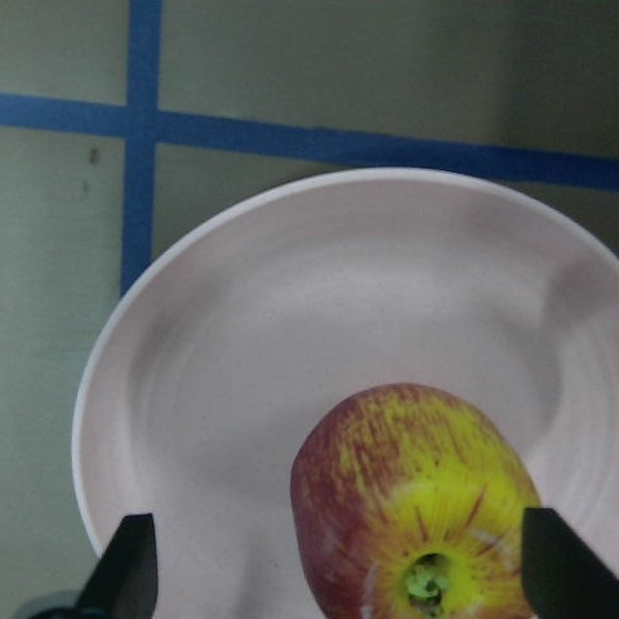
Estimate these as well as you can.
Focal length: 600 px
[INFO] the apple from gripper fingertips (centimetres): 2.7
